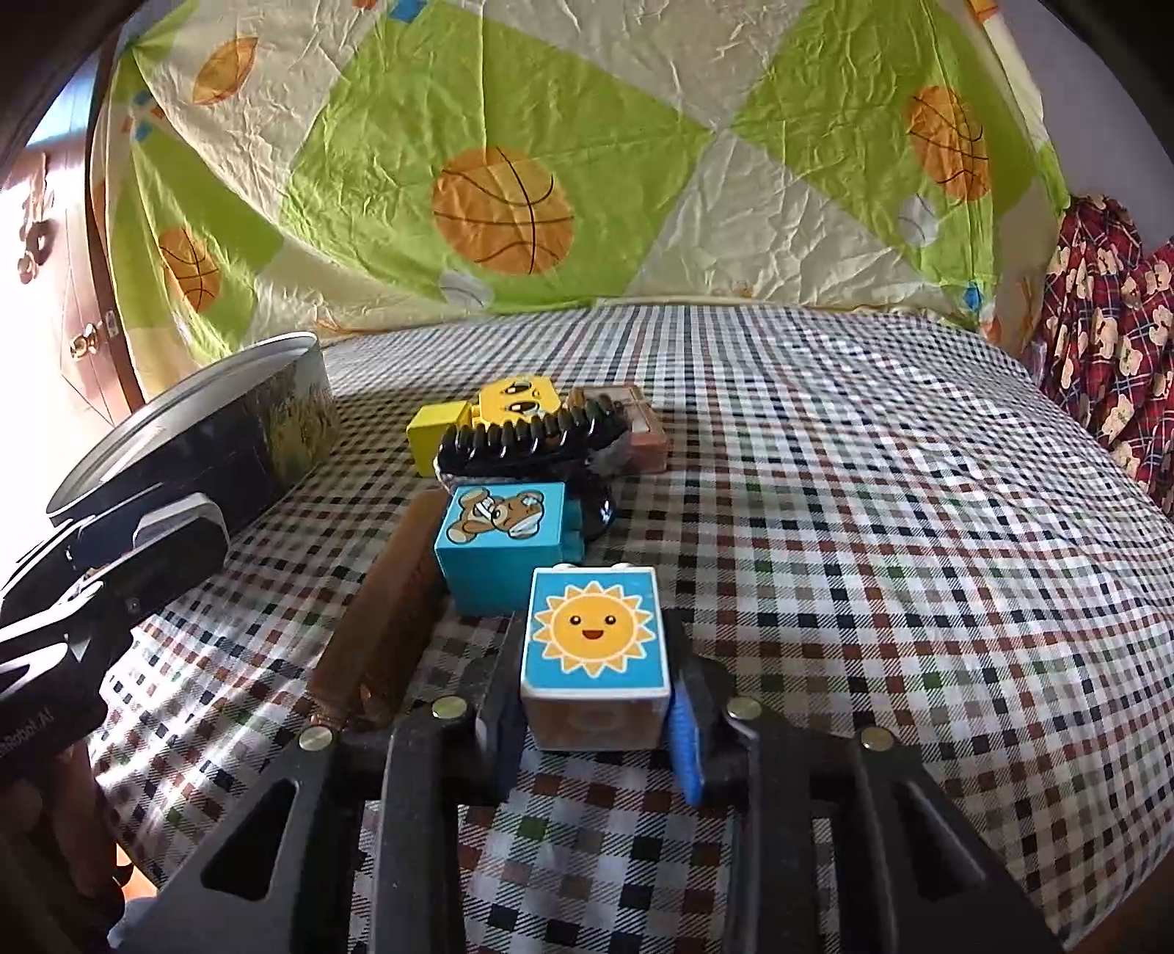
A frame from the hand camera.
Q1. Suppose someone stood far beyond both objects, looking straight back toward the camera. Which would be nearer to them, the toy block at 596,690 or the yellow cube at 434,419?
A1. the yellow cube

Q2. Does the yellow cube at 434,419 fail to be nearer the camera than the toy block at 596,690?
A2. yes

